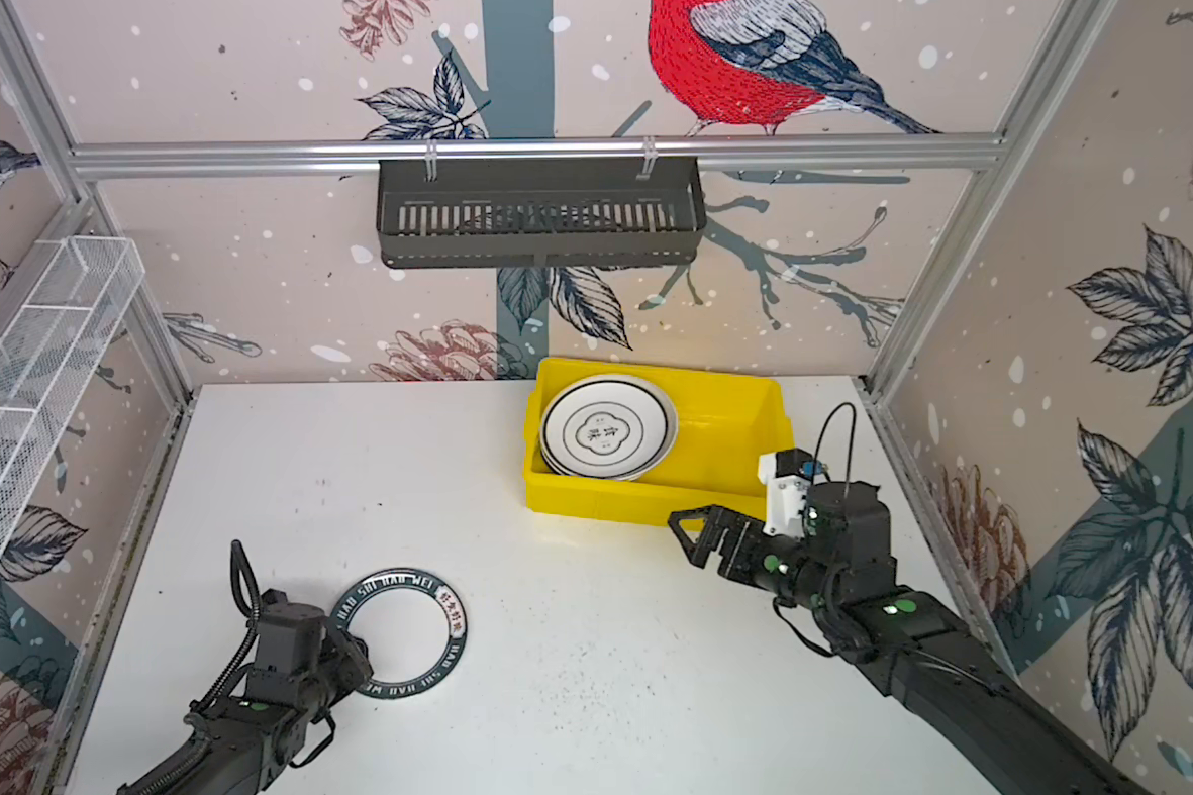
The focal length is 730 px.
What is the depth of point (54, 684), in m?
0.935
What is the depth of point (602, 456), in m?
1.071
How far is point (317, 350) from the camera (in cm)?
124.3
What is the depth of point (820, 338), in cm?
123.2
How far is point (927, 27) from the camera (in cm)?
86.8
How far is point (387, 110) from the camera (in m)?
0.955
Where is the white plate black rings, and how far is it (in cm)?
(600, 428), 110.6 cm
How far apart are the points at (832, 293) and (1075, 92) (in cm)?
37.4
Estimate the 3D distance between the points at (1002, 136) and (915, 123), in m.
0.107
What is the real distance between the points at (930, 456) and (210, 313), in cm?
116.8
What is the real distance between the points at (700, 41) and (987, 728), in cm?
79.7
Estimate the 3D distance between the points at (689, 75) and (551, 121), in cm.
18.1
